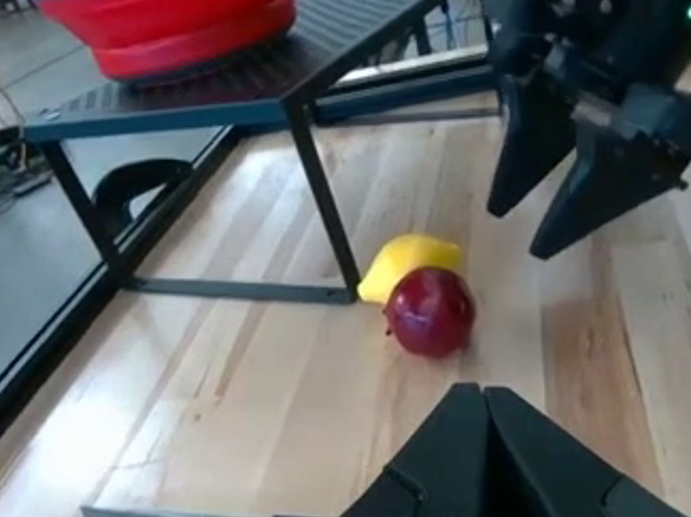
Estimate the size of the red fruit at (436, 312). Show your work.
Real size ≈ 4.7 cm
Opposite edges: (385, 312), (475, 312)
Size in pixels = 475 - 385 = 90 px
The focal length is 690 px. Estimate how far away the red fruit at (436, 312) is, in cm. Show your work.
Depth = focal length × real size / size in pixels = 690 × 4.7 / 90 = 36.0 cm
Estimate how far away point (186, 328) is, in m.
0.468
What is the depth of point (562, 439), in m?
0.084
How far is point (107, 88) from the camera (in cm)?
47.7
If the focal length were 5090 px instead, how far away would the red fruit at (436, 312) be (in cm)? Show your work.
Depth = focal length × real size / size in pixels = 5090 × 4.7 / 90 = 265.8 cm
